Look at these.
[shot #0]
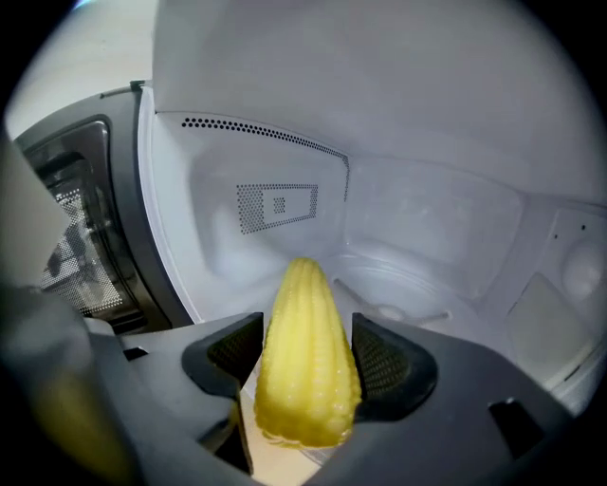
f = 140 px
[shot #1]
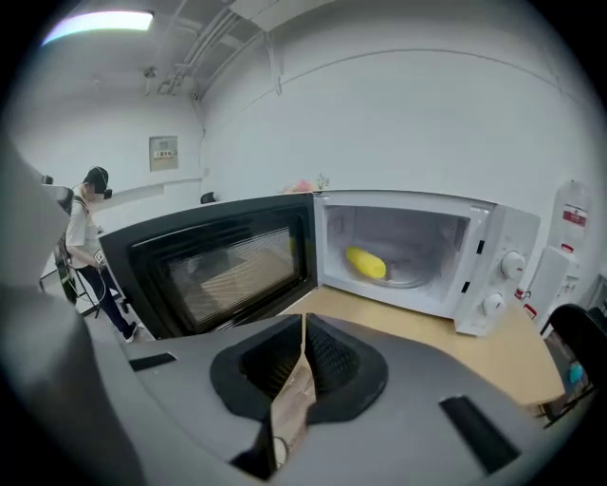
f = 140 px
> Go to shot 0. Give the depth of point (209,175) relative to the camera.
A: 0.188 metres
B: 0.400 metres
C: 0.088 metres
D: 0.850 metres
C
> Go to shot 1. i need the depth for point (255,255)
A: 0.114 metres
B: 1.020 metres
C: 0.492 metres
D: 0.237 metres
D
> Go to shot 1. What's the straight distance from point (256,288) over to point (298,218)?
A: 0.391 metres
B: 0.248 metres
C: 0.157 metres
C
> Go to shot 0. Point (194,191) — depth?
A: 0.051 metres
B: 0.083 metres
B
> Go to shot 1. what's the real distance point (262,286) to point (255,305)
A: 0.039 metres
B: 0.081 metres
A
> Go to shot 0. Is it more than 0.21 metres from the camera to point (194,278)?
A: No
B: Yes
A
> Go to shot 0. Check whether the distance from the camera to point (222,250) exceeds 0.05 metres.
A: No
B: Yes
B
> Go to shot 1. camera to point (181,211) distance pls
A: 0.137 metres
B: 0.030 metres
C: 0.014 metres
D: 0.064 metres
A
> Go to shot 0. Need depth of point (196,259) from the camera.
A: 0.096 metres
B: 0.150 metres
A
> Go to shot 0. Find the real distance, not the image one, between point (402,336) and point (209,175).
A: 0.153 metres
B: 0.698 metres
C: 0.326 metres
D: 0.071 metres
A
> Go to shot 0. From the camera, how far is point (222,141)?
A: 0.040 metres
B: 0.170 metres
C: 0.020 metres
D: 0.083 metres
D
